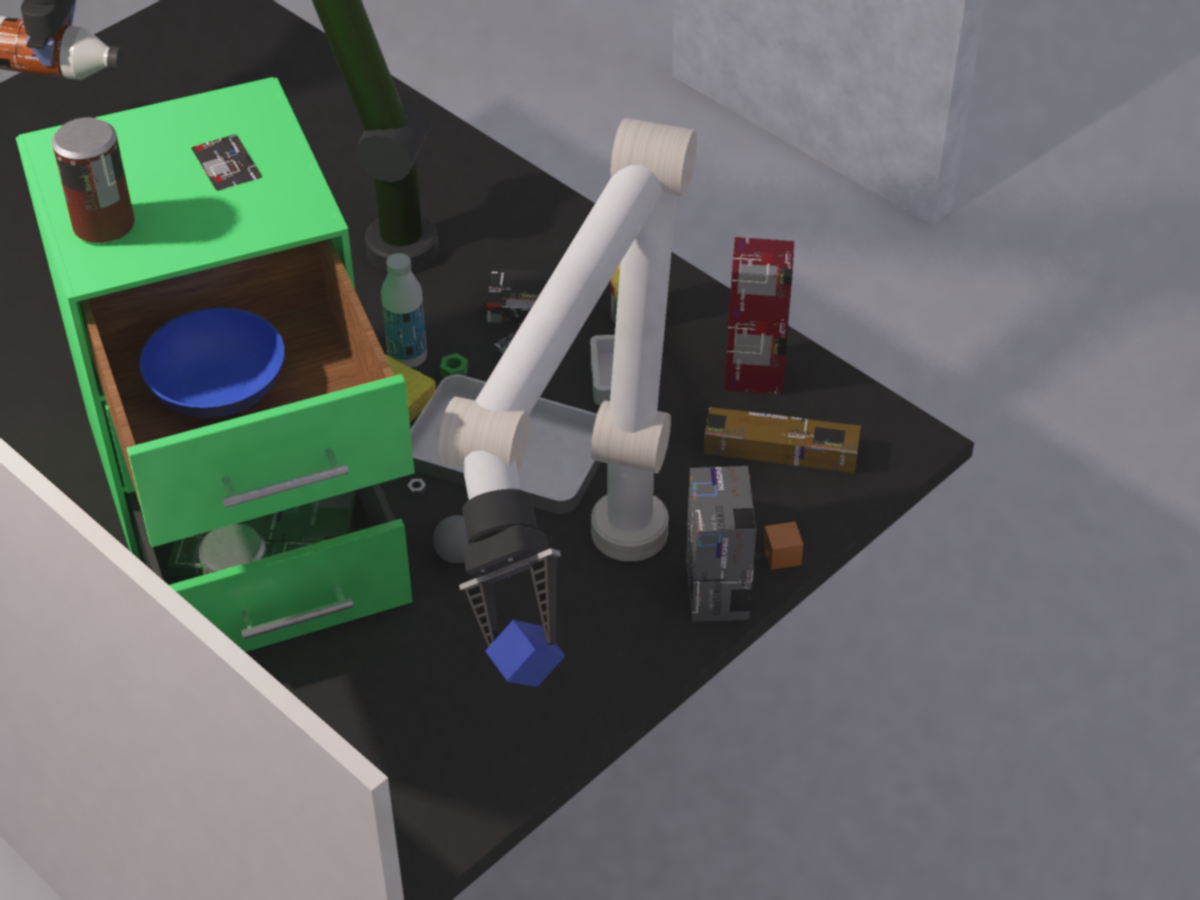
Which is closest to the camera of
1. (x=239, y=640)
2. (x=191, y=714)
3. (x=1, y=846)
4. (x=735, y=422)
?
(x=191, y=714)

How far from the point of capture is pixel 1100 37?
186.55 inches

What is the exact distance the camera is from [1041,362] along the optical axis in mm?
4010

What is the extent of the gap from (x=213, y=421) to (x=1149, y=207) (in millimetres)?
2664

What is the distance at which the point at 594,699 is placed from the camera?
2338mm

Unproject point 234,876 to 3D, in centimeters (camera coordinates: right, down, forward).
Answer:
(-42.5, 49.6, 241.8)

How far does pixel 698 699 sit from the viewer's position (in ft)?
11.350

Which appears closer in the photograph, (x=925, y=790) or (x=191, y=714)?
(x=191, y=714)

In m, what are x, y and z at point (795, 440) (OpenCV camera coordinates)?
(0.241, -0.012, 2.563)

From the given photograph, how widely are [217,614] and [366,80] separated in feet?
2.402

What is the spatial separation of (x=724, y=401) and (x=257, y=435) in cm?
79.4

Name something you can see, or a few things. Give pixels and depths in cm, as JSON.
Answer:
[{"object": "cube", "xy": [783, 545], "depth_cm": 244.6}, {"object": "card", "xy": [226, 162], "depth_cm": 228.9}]

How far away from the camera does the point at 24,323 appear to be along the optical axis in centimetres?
276.4

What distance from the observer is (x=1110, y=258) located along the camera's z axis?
421.7 centimetres

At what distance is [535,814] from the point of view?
2.235 metres

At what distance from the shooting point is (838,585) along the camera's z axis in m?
3.628

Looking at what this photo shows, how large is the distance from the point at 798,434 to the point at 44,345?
0.997 meters

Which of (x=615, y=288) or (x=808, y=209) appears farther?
(x=808, y=209)
